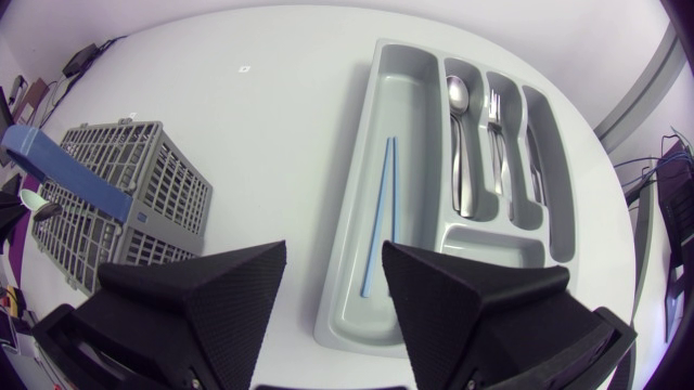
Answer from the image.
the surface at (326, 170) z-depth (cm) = 26.9
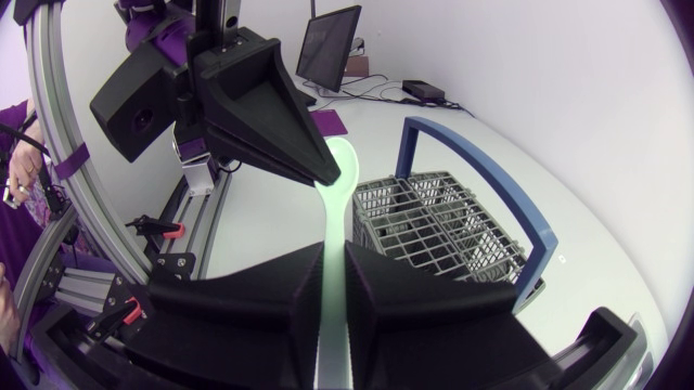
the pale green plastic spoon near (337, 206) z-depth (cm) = 11.7
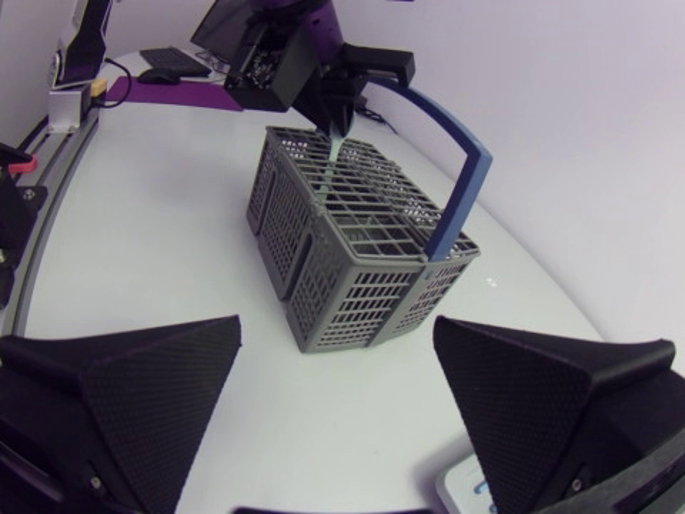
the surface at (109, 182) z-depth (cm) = 33.9
